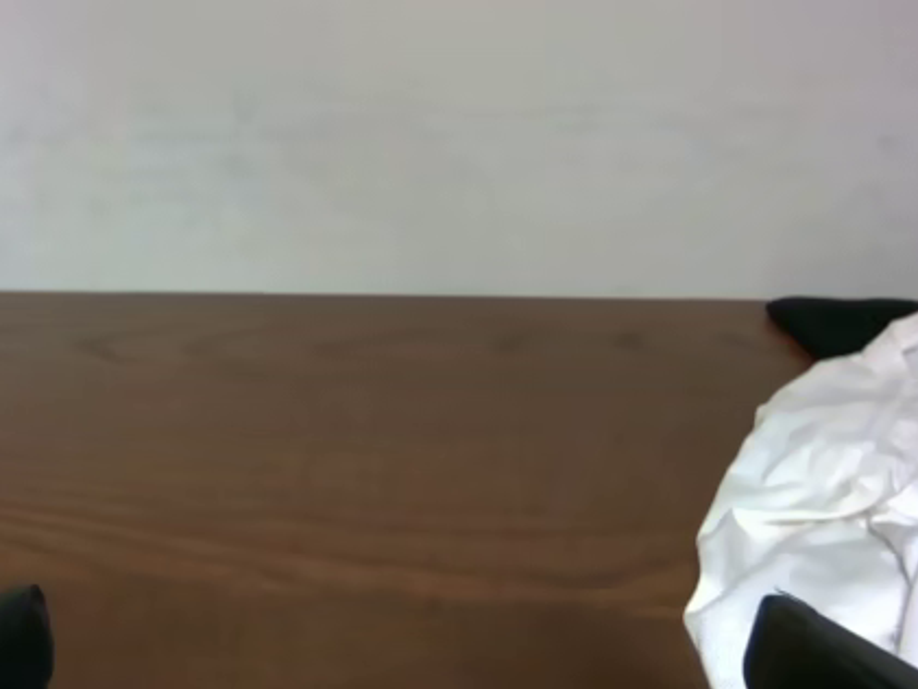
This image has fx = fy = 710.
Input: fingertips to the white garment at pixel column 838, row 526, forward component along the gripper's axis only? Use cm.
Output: 20.1
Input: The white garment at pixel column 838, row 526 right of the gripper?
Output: Yes.
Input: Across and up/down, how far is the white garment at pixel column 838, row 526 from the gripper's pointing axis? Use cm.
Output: right by 20.3, then down by 12.3
